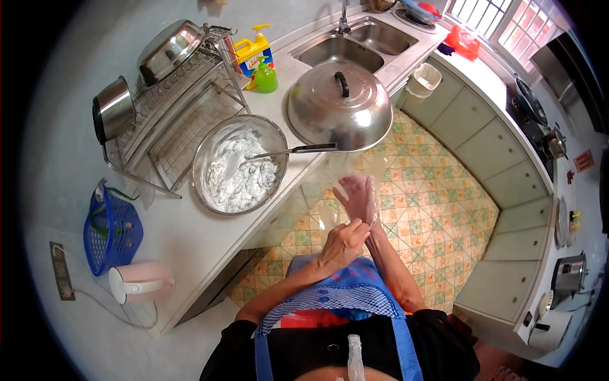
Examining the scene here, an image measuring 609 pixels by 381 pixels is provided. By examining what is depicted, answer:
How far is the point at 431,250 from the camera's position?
132.9 cm

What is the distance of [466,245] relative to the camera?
4.255ft

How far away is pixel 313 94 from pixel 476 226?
1765 millimetres

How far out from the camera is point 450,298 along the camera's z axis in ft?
3.905

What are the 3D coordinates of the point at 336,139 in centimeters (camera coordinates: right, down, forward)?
(6.5, -17.5, 67.9)

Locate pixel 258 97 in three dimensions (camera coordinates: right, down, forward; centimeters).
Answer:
(-24.1, -36.9, 69.8)

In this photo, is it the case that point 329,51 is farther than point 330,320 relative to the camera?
Yes

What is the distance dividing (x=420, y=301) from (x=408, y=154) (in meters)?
1.407

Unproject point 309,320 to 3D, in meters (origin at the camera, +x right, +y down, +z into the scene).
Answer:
(-0.014, 0.196, 0.243)

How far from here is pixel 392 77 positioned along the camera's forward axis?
0.718 metres

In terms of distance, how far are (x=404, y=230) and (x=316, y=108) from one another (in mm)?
1159

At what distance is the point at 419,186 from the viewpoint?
143.7 centimetres

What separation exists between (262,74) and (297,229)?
3.251 ft

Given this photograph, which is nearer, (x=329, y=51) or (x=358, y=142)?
(x=358, y=142)

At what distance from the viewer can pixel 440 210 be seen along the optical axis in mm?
1374

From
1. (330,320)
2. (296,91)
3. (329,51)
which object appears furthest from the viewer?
(329,51)

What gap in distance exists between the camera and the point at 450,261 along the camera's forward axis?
1275 mm

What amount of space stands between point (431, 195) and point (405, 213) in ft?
1.035

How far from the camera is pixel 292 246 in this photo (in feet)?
4.340

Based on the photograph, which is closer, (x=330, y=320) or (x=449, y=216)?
(x=330, y=320)

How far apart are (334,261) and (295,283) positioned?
0.088 m

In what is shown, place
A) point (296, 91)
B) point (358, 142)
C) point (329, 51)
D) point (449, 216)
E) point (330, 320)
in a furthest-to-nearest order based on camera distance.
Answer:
point (449, 216), point (329, 51), point (358, 142), point (296, 91), point (330, 320)

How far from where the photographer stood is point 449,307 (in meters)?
1.167
